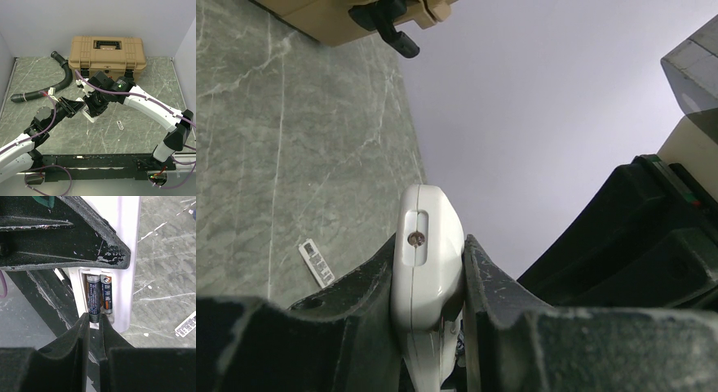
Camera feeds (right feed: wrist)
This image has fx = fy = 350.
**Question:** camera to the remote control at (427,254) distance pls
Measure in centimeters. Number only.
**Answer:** 10.0

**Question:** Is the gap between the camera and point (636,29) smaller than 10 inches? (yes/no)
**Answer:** no

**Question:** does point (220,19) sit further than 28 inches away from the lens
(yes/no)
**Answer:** no

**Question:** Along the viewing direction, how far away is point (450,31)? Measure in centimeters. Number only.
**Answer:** 79.2

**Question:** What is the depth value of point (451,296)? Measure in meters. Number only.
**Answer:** 0.099

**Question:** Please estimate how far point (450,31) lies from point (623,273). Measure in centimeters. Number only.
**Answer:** 76.7

